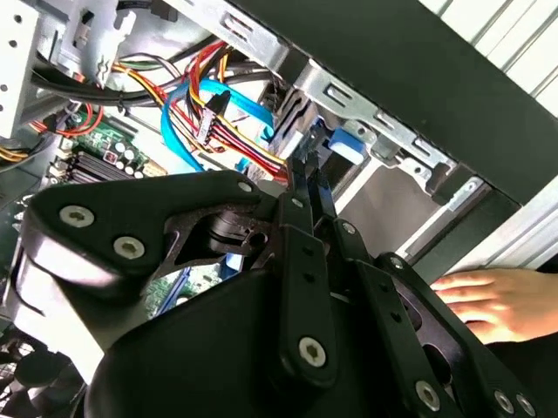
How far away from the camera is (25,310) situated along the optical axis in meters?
0.077

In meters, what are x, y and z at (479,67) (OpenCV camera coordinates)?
(0.077, -0.053, 0.130)

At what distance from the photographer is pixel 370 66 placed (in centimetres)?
13.0

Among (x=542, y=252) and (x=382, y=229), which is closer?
(x=382, y=229)

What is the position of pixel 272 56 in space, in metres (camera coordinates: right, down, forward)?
(-0.002, -0.058, 0.133)

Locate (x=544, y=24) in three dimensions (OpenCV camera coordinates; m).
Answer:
(0.217, -0.149, 0.278)

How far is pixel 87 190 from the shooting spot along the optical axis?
0.260ft

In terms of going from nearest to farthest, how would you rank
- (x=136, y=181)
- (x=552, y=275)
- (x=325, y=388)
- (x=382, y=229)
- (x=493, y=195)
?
(x=325, y=388), (x=136, y=181), (x=493, y=195), (x=382, y=229), (x=552, y=275)

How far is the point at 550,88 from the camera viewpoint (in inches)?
11.94

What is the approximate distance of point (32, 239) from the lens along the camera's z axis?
2.63 inches

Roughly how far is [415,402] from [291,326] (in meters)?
0.027

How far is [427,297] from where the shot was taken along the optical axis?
11.1cm

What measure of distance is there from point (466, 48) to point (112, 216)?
13.3cm

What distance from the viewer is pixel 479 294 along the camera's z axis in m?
0.387

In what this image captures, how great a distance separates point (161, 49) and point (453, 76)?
23.5 cm

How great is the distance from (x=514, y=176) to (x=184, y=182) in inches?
5.65

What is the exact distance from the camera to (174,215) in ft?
0.285

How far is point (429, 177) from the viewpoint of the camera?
169 millimetres

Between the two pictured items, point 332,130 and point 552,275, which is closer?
point 332,130

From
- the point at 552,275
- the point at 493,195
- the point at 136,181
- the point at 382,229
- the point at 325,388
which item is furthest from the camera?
the point at 552,275

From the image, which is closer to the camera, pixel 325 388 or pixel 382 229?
pixel 325 388

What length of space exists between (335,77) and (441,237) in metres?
0.097

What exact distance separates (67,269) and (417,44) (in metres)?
0.132
